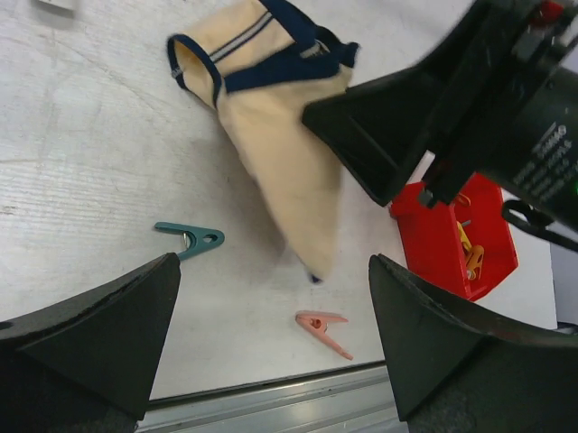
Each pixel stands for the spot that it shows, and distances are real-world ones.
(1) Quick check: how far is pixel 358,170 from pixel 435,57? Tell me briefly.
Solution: Just about 2.8 inches.
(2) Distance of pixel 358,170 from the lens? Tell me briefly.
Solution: 7.7 inches.
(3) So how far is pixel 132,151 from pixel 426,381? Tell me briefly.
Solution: Roughly 10.6 inches.
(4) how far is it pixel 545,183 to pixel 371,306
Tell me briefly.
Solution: About 10.8 inches, straight-line.
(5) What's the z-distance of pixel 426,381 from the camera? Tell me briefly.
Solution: Roughly 3.5 inches from the viewpoint.
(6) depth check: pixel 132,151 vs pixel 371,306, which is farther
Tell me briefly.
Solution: Pixel 371,306, by depth.
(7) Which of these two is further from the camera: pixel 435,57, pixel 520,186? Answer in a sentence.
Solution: Pixel 520,186 is further away.
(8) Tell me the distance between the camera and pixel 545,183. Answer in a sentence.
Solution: The depth is 6.1 inches.
